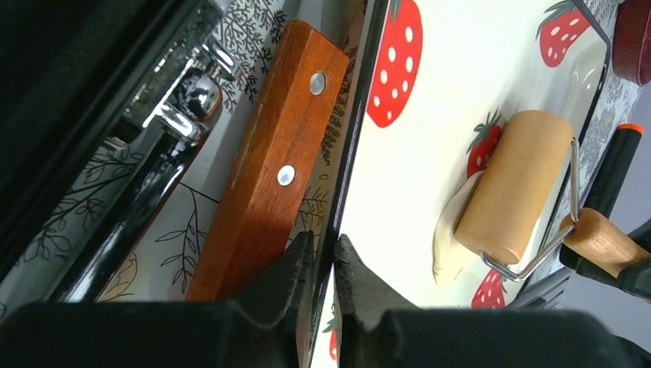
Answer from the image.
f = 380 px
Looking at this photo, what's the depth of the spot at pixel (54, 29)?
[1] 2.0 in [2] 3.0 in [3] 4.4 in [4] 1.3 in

[1] 2.0 in

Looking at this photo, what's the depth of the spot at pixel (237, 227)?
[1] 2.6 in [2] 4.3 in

[2] 4.3 in

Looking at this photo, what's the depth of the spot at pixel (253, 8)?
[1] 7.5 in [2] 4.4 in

[2] 4.4 in

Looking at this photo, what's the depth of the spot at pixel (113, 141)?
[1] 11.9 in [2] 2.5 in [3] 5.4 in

[2] 2.5 in

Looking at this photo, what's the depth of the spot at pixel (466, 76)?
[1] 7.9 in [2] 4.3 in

[1] 7.9 in

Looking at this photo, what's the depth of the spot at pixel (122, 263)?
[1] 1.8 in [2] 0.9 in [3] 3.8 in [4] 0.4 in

[3] 3.8 in

